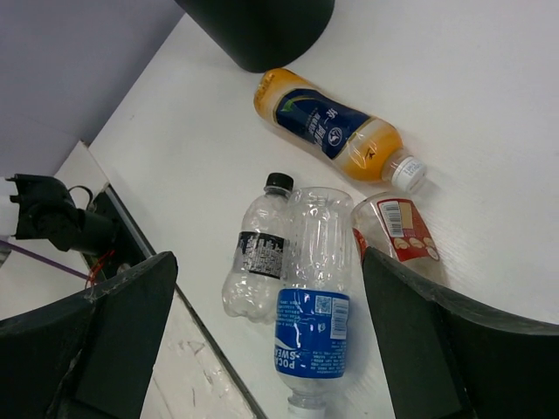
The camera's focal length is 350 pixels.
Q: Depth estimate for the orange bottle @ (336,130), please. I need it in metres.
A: 0.327 metres from the camera.
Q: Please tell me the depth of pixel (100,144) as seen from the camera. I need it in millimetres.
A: Somewhere near 676 millimetres.
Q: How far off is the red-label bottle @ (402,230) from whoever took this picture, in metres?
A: 0.275 metres or so.
